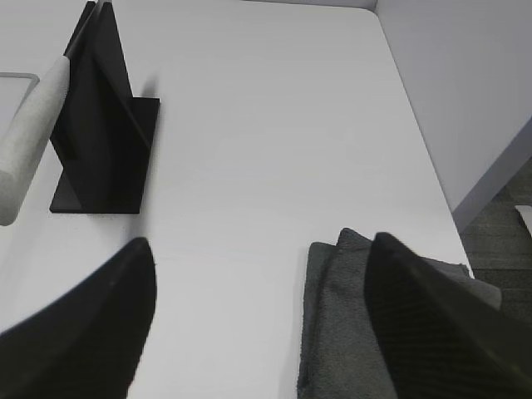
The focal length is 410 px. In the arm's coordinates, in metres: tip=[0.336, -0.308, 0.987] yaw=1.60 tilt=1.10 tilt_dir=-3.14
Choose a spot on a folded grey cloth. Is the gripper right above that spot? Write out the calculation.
Folded grey cloth: at (341, 333)
Spot straight below the gripper: below the picture
Gap right in the picture: about 0.070 m
Gap up in the picture: about 0.049 m
Picture right, in the arm's axes = (cos(yaw), sin(yaw)) = (cos(1.60), sin(1.60)) = (-0.029, 1.000)
Picture up, in the arm's axes = (-sin(yaw), cos(yaw)) = (-1.000, -0.029)
Move = gap right * picture right + gap up * picture up = 0.070 * (-0.029, 1.000) + 0.049 * (-1.000, -0.029) = (-0.051, 0.069) m
Target = tip + move = (0.336, -0.308) + (-0.051, 0.069) = (0.285, -0.239) m
Distance to move = sqrt((-0.051)^2 + 0.069^2) = 0.086 m
Lined up (within 0.02 m)? 0.086 >= 0.02, so no
